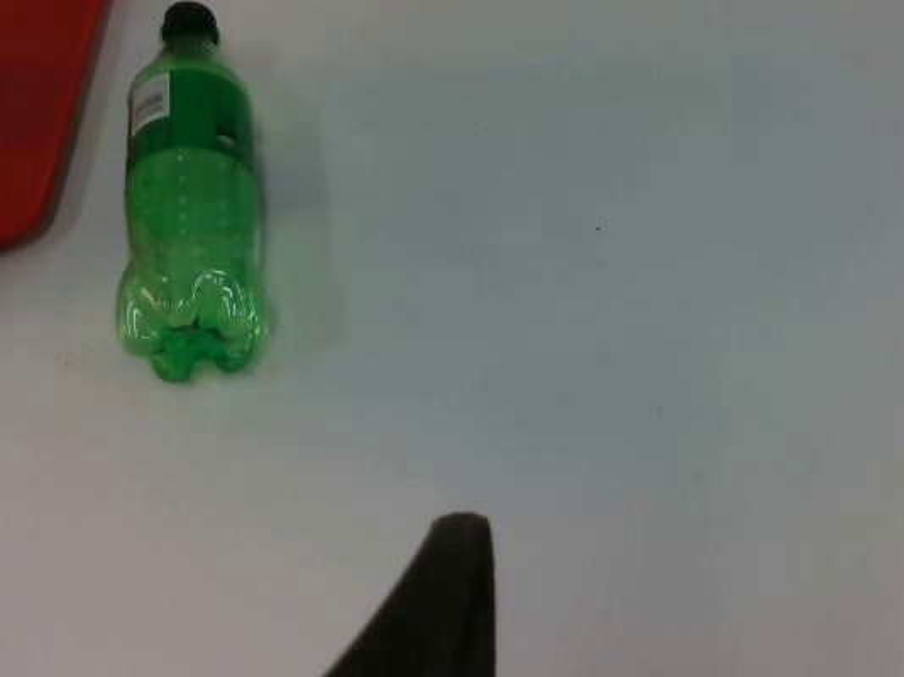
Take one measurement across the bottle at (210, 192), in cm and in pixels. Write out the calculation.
Actual size ~ 5.9 cm
Edge pixels: (126, 192), (259, 192)
Size in the image = 259 - 126 = 133 px
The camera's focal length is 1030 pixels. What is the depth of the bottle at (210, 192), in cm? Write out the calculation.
Depth = focal length * actual size / size in the image = 1030 * 5.9 / 133 = 45.7 cm
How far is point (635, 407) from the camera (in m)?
0.461
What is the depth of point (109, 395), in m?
0.464
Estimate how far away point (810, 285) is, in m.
0.507
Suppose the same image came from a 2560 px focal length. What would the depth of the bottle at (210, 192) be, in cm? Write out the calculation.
Depth = focal length * actual size / size in the image = 2560 * 5.9 / 133 = 113.6 cm
